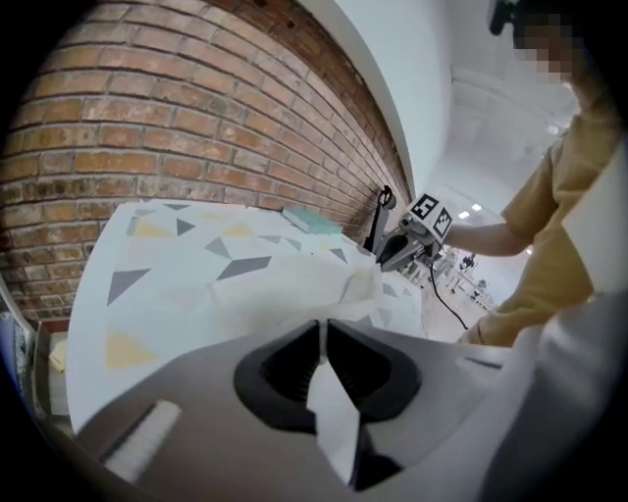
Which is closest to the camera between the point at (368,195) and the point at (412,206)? the point at (412,206)
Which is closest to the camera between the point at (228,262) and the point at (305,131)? the point at (228,262)
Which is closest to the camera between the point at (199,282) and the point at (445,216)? the point at (199,282)
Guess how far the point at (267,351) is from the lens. 64 mm
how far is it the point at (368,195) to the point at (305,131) 750 mm
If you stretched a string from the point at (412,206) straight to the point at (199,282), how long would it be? 419 mm
